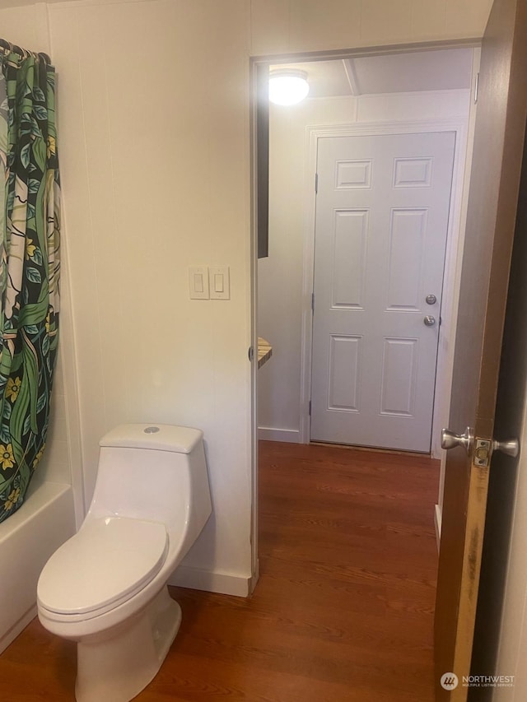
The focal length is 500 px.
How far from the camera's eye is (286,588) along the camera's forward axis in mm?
2053

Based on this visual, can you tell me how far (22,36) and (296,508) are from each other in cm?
239

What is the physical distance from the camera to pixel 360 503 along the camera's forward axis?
2699mm

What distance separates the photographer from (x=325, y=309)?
3.31 metres

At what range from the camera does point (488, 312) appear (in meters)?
0.99

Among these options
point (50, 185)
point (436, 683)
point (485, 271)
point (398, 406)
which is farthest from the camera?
point (398, 406)

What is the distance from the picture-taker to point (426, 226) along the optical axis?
303 cm

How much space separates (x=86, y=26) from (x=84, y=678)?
7.00ft

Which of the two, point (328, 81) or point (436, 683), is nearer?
point (436, 683)

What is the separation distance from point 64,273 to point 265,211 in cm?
82

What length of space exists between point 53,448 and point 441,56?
2481 mm

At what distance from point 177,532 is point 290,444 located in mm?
1833

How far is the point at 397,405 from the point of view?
3.30 m

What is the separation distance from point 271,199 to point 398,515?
2.06m

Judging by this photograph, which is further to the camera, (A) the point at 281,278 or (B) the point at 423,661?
(A) the point at 281,278

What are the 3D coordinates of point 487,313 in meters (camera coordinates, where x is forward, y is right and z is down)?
(0.99, 0.45, -0.08)

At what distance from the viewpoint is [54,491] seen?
6.70 feet

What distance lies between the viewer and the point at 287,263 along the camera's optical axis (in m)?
3.29

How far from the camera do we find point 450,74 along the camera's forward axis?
2.57 m

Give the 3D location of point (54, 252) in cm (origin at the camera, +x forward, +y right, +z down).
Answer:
(185, -78, -37)

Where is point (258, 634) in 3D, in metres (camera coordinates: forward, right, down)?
(1.81, -0.02, 1.03)

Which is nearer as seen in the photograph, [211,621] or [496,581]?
[496,581]

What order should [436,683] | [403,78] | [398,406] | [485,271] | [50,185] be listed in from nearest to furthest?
[485,271]
[436,683]
[50,185]
[403,78]
[398,406]
